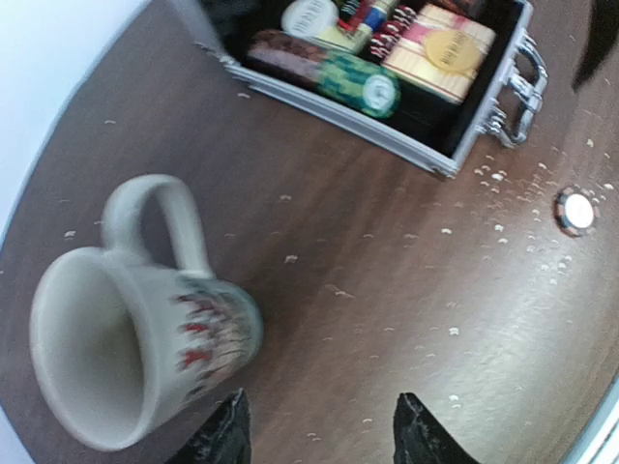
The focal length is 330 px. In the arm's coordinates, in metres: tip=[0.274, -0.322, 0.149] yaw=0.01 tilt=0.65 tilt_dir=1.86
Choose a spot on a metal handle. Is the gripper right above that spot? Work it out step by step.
Metal handle: pixel (529, 92)
Where the gripper would land: (359, 352)
Gap right in the picture ≈ 0.148 m
Gap up in the picture ≈ 0.194 m
Picture right, in the arm's axes = (cos(yaw), sin(yaw)) = (cos(0.01), sin(0.01)) = (1.000, 0.010)
Picture up, in the arm's axes = (-sin(yaw), cos(yaw)) = (-0.010, 1.000)
Move = gap right × picture right + gap up × picture up = 0.148 × (1.000, 0.010) + 0.194 × (-0.010, 1.000) = (0.146, 0.195) m
New position = tip + move = (0.274, -0.322) + (0.146, 0.195) = (0.420, -0.127) m
Distance to move = √(0.146² + 0.195²) = 0.244 m
Lined up (within 0.02 m)? 0.244 ≥ 0.02, so no
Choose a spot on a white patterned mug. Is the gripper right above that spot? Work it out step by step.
White patterned mug: pixel (133, 335)
Where the gripper would land: (359, 352)
Gap right in the picture ≈ -0.146 m
Gap up in the picture ≈ 0.007 m
Picture right, in the arm's axes = (cos(yaw), sin(yaw)) = (cos(0.01), sin(0.01)) = (1.000, 0.010)
Picture up, in the arm's axes = (-sin(yaw), cos(yaw)) = (-0.010, 1.000)
Move = gap right × picture right + gap up × picture up = -0.146 × (1.000, 0.010) + 0.007 × (-0.010, 1.000) = (-0.146, 0.006) m
New position = tip + move = (0.274, -0.322) + (-0.146, 0.006) = (0.128, -0.316) m
Distance to move = √((-0.146)² + 0.006²) = 0.146 m
Lined up (within 0.02 m)? 0.146 ≥ 0.02, so no
